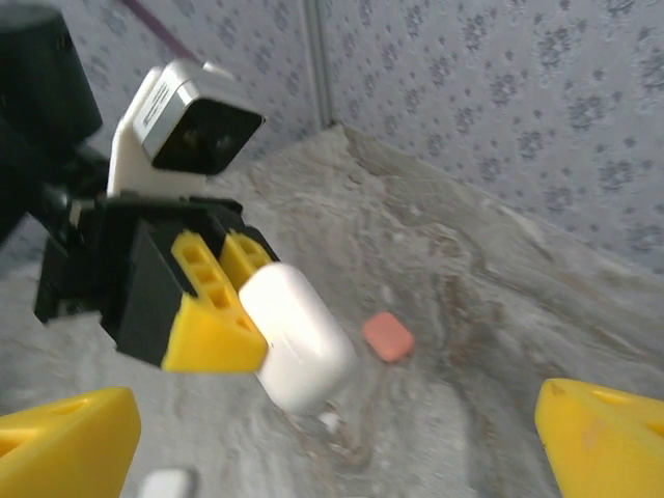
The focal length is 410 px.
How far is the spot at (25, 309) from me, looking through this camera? Around 58.8 centimeters.
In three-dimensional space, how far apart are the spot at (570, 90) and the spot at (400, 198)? Best guess: 27.7 centimeters.
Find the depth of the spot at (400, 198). 67.0 centimeters from the camera.
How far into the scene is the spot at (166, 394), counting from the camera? It's roughly 45.7 centimeters from the lens.
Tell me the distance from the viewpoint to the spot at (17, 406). 47.3 centimeters.
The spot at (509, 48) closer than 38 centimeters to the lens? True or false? False
